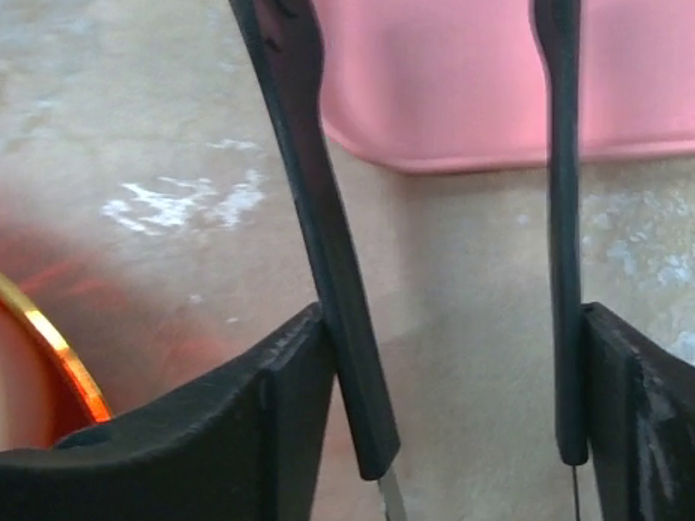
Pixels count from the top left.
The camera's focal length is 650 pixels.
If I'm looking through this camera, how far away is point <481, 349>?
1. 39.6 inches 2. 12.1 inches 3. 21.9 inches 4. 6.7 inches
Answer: 4
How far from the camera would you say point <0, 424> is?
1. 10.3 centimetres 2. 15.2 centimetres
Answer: 2
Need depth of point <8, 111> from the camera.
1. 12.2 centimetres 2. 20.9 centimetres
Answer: 2
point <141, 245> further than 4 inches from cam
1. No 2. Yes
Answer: 2
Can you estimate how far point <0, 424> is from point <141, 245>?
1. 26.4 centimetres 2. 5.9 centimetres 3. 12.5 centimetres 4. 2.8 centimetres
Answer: 2
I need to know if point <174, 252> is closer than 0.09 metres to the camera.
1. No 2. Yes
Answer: 1
